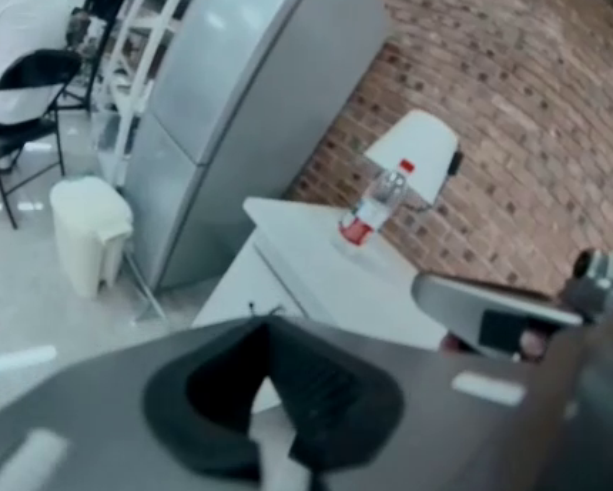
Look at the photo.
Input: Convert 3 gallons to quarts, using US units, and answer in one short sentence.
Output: Three US gallons equal 12 quarts.
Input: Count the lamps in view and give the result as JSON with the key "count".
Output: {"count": 1}
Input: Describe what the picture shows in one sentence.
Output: A tilted view of a room shows a clear bottle and a white-shaded lamp on a white piece of furniture by a brick wall, with a grey fridge, a pale bin and a dark folding chair to the left.
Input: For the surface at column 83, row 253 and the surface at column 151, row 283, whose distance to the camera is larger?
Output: surface at column 151, row 283
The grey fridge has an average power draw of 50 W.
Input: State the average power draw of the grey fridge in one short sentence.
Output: The grey fridge draws 50 W on average.
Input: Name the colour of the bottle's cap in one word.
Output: Red
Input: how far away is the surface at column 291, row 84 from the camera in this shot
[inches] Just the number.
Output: 20
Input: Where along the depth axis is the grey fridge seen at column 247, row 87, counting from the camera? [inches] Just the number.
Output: 17
